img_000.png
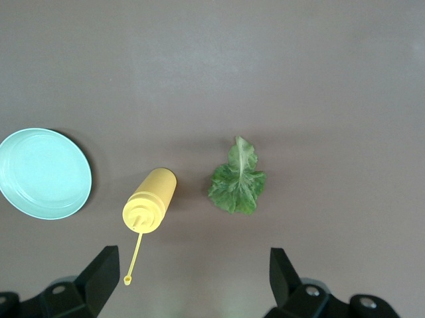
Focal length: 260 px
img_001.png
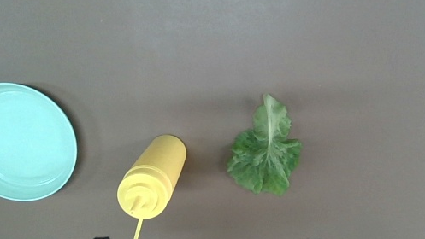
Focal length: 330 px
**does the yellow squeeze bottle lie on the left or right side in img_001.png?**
left

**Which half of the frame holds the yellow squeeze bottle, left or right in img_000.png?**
left

